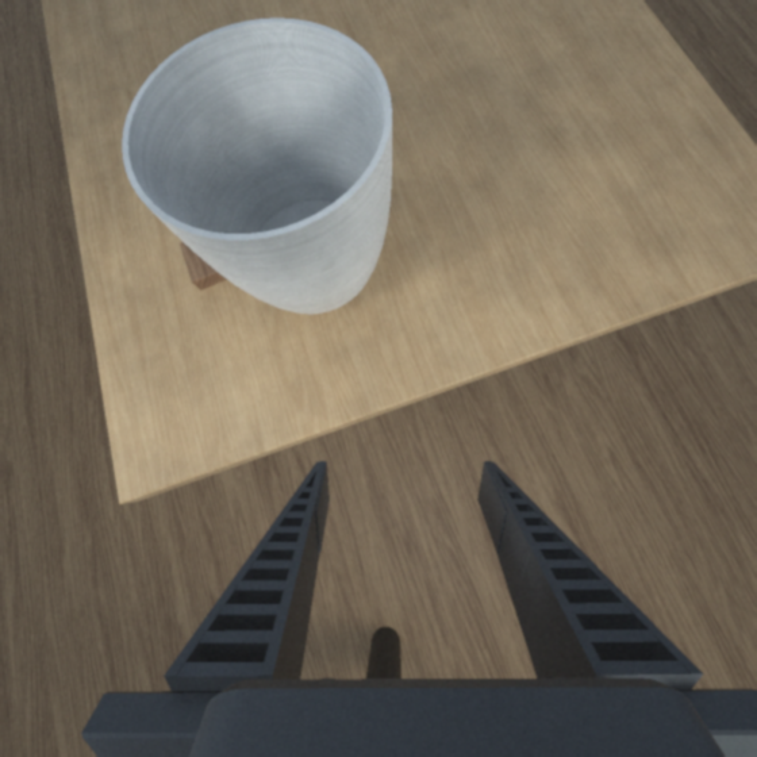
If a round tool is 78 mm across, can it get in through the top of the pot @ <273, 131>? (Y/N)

Y

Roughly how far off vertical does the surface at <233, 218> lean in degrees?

About 13 deg

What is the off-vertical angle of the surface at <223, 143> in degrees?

About 5 deg

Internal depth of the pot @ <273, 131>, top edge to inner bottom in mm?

About 147 mm

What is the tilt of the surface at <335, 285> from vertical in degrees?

About 8 deg

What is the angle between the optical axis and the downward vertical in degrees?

About 13 deg

